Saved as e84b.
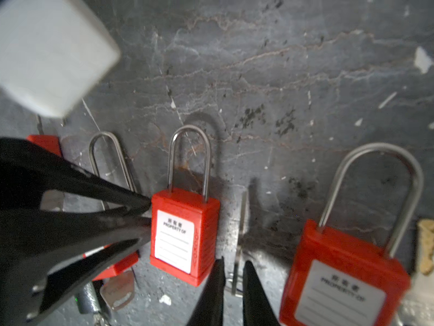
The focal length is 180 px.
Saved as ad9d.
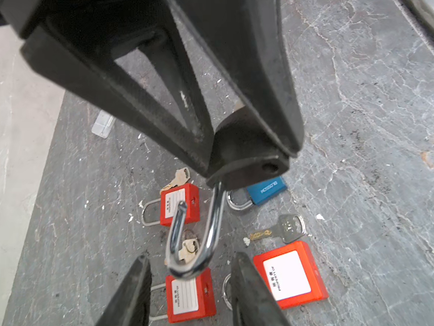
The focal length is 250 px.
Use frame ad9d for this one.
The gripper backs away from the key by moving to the left.
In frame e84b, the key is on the right.
